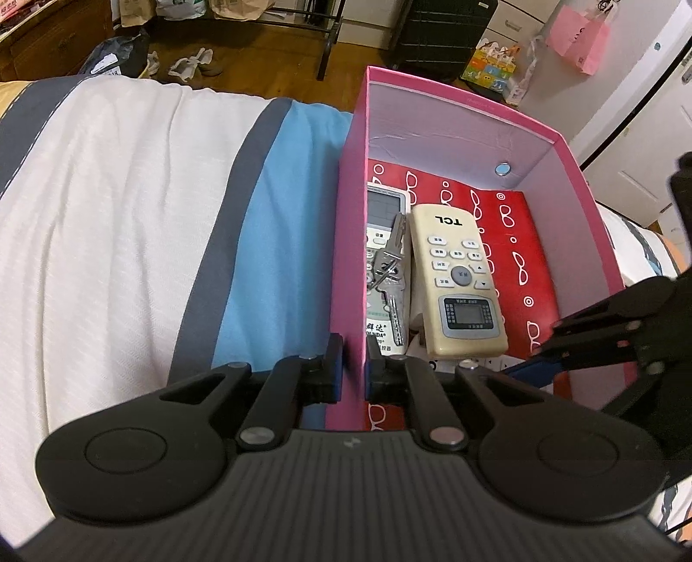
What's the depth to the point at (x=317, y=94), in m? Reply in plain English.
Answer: Depth: 1.049 m.
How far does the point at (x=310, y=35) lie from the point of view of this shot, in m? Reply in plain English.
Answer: About 1.272 m.
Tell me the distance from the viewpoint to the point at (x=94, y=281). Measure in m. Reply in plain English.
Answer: Maybe 0.199 m.
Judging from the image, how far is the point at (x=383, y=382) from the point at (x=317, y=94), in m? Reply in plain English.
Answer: approx 1.167 m
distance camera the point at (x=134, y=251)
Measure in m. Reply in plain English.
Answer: Roughly 0.218 m from the viewpoint.
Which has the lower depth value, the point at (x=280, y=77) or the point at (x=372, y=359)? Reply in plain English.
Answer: The point at (x=372, y=359).
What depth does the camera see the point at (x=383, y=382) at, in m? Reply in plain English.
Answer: I'd estimate 0.102 m.
